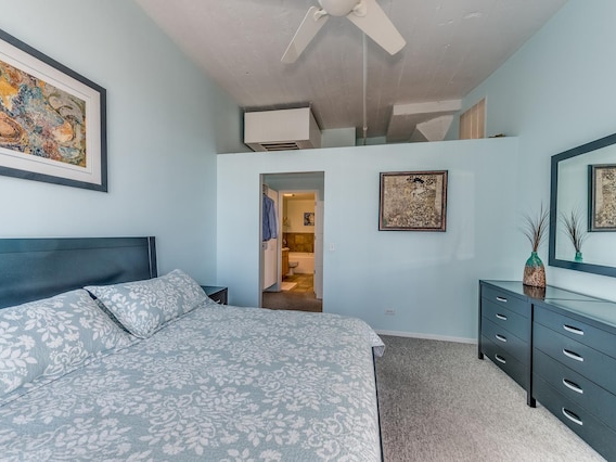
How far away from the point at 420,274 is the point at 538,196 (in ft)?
4.33

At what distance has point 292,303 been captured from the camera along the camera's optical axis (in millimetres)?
4821

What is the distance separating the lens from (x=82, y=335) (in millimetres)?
1274

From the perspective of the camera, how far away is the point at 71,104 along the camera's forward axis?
1.73 m

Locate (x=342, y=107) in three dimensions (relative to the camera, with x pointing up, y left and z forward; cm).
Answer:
(180, -49, 418)

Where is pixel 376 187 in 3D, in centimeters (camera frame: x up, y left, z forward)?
(52, -80, 336)

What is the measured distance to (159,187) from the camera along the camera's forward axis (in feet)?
8.40

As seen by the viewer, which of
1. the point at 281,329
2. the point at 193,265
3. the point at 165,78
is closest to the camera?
the point at 281,329

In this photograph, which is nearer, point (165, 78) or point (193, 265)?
point (165, 78)

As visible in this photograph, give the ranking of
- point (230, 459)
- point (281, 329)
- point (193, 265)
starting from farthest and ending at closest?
point (193, 265)
point (281, 329)
point (230, 459)

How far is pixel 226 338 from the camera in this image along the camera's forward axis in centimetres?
156

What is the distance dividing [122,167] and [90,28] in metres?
0.92

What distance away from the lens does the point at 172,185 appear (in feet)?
9.04

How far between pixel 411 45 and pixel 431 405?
3.07 metres

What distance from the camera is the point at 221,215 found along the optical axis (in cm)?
371

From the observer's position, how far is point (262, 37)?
2.61 metres

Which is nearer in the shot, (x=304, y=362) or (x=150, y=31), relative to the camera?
(x=304, y=362)

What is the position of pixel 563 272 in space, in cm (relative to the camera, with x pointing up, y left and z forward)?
(-34, -205, 237)

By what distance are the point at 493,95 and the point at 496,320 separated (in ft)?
8.09

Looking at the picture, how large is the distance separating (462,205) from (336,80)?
2.04m

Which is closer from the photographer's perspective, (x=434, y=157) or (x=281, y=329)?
(x=281, y=329)

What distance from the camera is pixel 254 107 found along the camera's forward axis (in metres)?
4.21

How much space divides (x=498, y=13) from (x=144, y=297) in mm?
3393
